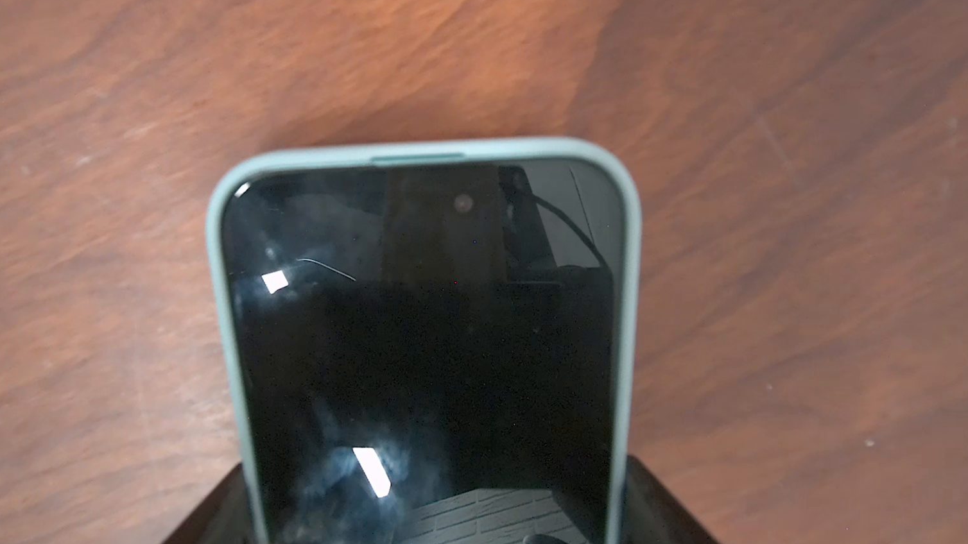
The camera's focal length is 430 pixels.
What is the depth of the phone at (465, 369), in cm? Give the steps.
Physical size ≈ 7.5 cm
Edge pixels: (228, 369), (631, 369)
Apparent size = 631 − 228 = 403 px
Depth = focal length × physical size ÷ apparent size = 430 × 7.5 ÷ 403 = 8.0 cm
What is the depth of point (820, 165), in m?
0.093
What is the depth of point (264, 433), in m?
0.080
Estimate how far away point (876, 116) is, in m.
0.092
